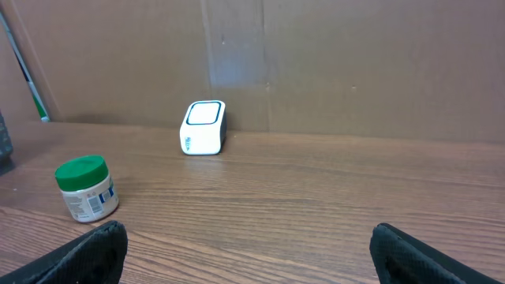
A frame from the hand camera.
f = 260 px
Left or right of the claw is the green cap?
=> Should be left.
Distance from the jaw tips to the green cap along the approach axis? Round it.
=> 24 centimetres more.
